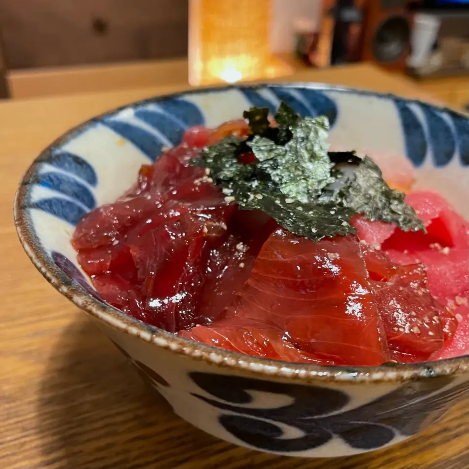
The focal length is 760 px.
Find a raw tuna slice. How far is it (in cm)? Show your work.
Location: (316, 298)
Opposite edges: (259, 254), (388, 354)
Span in the image = √((388 − 259)² + (354 − 254)²) = 163 px
Physical span ≈ 4.8 cm
Depth = focal length × physical span / span in the image = 760 × 4.8 / 163 = 22.4 cm
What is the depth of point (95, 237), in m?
0.252
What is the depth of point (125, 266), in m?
0.253
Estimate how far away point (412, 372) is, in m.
0.191
